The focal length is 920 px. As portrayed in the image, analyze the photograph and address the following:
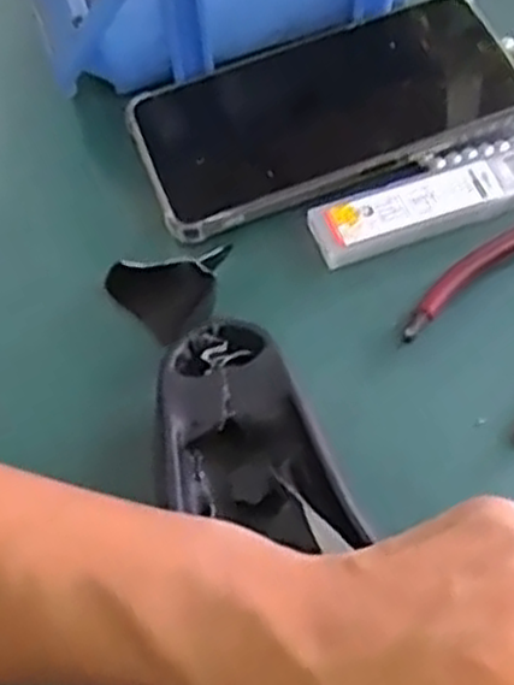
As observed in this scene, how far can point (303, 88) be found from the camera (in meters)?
0.442

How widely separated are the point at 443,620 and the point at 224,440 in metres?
0.118

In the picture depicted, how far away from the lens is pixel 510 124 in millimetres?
394

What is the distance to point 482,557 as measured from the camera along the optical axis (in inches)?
8.62

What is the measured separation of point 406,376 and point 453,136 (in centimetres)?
10.8

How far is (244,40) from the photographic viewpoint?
0.418 m

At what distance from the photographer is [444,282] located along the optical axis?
1.201ft

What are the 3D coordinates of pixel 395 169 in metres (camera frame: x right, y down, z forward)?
(0.059, -0.074, 0.388)

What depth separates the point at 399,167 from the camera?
388 millimetres

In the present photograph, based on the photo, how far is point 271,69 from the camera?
426 millimetres

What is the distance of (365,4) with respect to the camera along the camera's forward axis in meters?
0.419

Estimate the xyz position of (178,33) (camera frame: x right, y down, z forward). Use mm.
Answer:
(-34, -135, 398)

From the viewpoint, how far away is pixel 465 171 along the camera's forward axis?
38.4 cm

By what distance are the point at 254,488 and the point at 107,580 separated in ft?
0.264

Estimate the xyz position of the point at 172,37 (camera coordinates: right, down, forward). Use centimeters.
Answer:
(-3.7, -13.3, 40.0)

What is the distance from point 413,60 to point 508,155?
0.082 m
